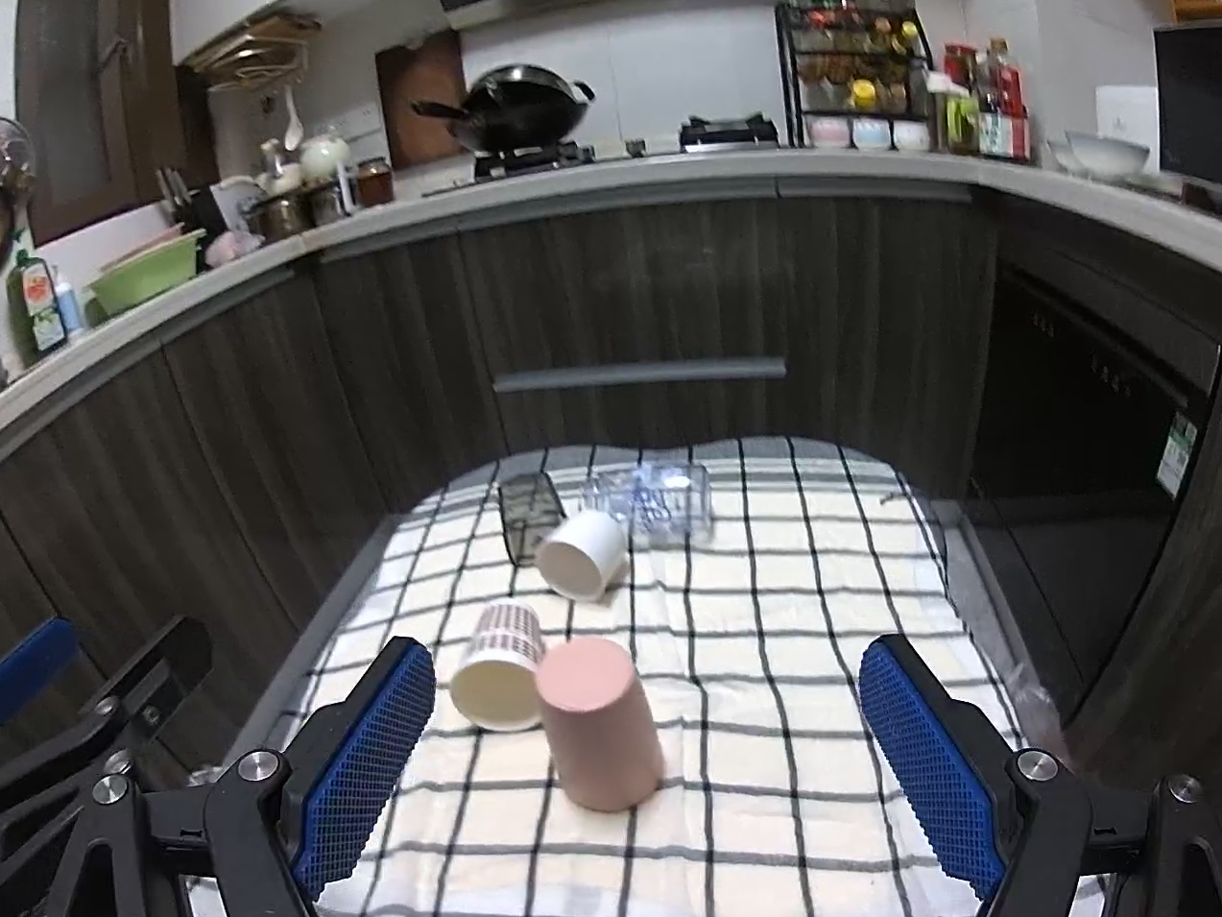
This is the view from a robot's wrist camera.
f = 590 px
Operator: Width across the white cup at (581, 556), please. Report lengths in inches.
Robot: 2.5 inches
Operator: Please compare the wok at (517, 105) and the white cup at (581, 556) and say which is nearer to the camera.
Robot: the white cup
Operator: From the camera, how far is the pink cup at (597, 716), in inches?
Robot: 12.0 inches
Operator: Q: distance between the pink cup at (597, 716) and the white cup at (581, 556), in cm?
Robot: 21.1 centimetres
